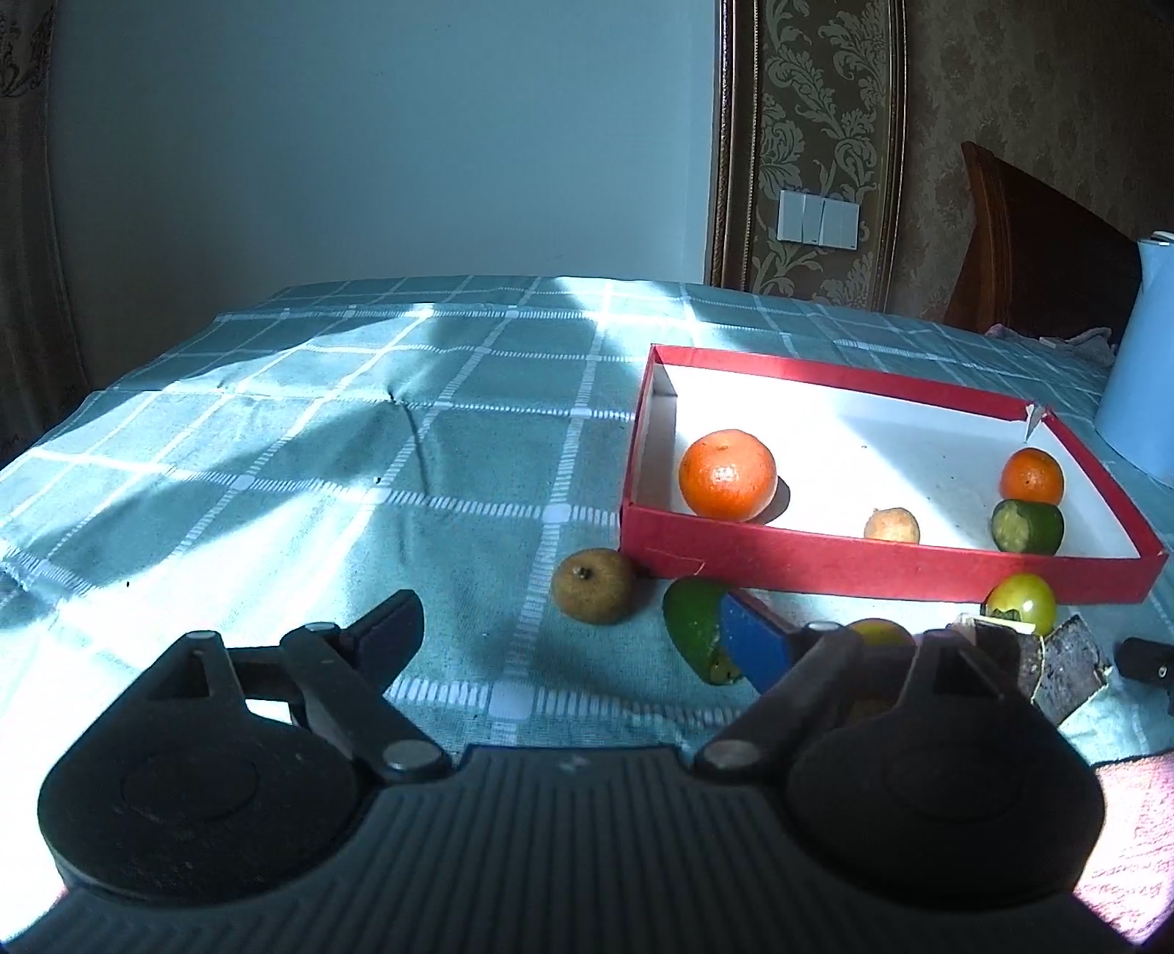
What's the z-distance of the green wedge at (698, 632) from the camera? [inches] Estimated at 6.7 in.
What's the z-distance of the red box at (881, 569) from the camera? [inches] Estimated at 7.4 in.
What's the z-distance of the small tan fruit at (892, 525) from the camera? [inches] Estimated at 8.0 in.
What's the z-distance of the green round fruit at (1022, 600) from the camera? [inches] Estimated at 6.1 in.
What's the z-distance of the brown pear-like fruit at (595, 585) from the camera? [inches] Estimated at 7.2 in.
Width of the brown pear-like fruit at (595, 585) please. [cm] About 2.9 cm, judging by the image.
